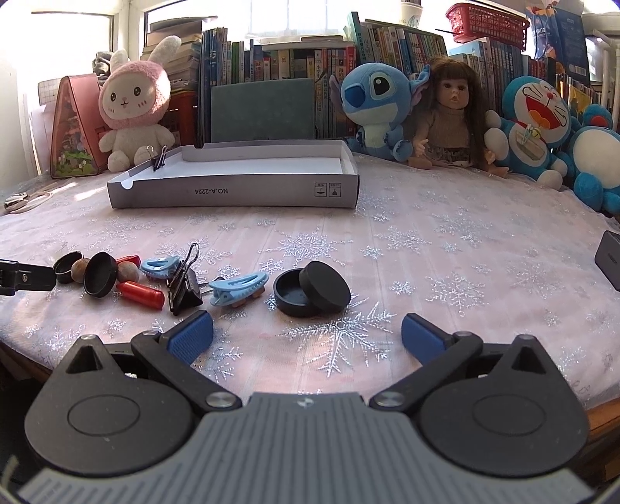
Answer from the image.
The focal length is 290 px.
Question: Distance of the small binder clip at 159,157 from the lens? Use a full sentence.
Answer: Seen from the camera, the small binder clip at 159,157 lies at a depth of 40.1 cm.

Question: Between the doll at 451,116 and the small binder clip at 159,157, what's the distance? Reply in plain English.
Answer: Straight-line distance, the doll at 451,116 to the small binder clip at 159,157: 52.0 cm.

Question: How far into the scene is the doll at 451,116, counting from the camera? Use a full sentence.
Answer: The distance between the lens and the doll at 451,116 is 45.5 cm.

